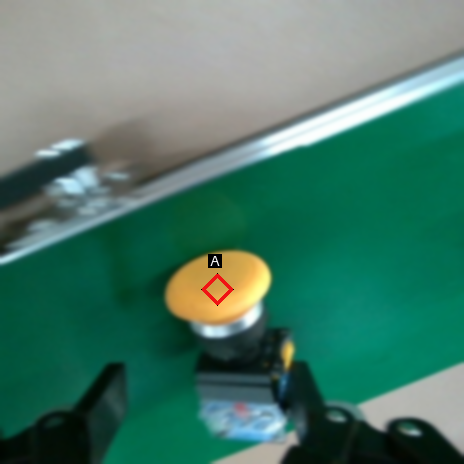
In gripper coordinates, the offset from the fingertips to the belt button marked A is 1 cm to the right, 4 cm up and 2 cm back.
